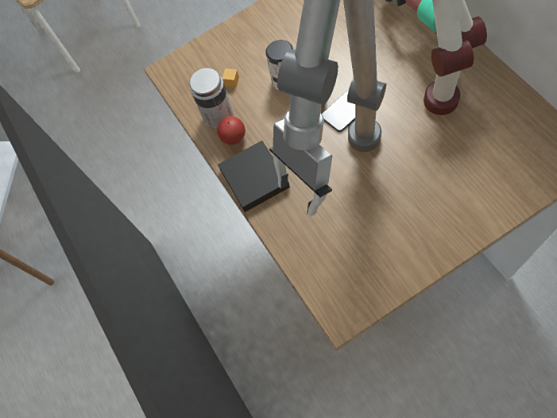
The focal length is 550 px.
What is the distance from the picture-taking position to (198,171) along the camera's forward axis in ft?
7.831

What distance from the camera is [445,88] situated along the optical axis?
4.097 feet

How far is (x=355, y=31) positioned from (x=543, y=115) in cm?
63.1

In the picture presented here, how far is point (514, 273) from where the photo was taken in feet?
6.420

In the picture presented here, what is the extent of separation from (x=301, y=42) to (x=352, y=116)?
645mm

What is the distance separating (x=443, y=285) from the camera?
2.060m

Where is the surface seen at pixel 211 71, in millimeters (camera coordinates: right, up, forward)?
(-155, 319, 1269)

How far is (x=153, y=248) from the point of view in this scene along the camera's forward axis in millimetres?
2238

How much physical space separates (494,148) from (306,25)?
73.9 cm

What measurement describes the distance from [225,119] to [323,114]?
24.3 centimetres

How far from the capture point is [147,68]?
1.487 metres

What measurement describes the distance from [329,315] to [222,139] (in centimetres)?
49.2

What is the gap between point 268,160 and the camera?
1291 mm

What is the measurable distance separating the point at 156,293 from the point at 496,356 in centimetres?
120.6

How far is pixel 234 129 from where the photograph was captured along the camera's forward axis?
130.3 cm

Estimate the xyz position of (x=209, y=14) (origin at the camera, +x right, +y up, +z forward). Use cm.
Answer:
(-34.7, 97.2, 274.4)

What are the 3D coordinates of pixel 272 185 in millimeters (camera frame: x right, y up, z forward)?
(-15, 54, 1263)

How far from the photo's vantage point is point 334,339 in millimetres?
1135
